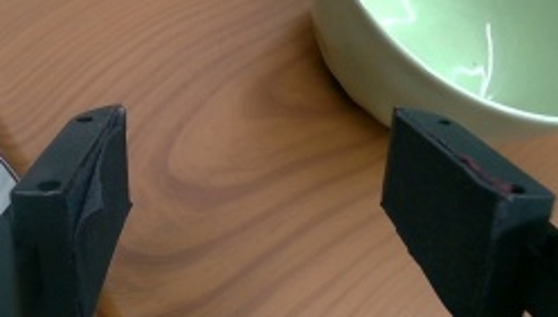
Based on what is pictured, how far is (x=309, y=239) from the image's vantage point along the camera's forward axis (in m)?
0.185

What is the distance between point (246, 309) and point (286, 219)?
1.39 inches

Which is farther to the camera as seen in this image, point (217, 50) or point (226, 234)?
point (217, 50)

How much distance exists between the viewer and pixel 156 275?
164 mm

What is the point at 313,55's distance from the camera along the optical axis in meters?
0.215

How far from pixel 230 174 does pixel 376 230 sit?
0.197 feet

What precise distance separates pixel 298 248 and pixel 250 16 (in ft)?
0.330

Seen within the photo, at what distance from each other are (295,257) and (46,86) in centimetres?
11.2

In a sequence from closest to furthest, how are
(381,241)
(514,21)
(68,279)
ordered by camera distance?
(68,279), (381,241), (514,21)

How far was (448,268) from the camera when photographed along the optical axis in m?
0.089

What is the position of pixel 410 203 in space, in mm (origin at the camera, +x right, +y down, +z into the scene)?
(25, 8, 99)

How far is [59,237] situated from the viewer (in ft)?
0.228

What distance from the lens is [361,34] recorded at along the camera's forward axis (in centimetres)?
15.3

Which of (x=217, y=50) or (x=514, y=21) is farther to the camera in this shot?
(x=514, y=21)

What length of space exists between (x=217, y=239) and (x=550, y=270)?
117 millimetres

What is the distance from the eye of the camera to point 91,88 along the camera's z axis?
0.582ft

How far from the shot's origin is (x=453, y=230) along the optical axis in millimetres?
87

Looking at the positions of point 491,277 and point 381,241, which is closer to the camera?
point 491,277

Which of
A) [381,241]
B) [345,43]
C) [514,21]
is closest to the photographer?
[345,43]

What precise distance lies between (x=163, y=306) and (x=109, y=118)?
0.297ft

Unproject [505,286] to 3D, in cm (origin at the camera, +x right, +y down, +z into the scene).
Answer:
(3.4, 1.9, 8.1)

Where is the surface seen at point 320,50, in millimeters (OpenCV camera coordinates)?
(16, -44, 200)

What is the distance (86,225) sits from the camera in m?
0.076
